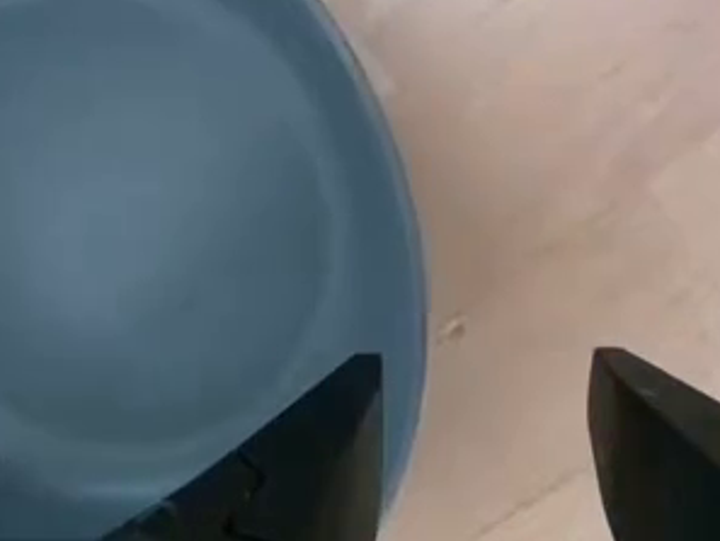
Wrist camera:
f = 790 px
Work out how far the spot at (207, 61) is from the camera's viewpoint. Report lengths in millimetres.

163 mm

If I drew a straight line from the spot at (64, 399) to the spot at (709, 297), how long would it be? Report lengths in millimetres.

147 mm

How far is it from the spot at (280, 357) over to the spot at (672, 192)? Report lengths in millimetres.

91 mm

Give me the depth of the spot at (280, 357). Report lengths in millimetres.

177 mm

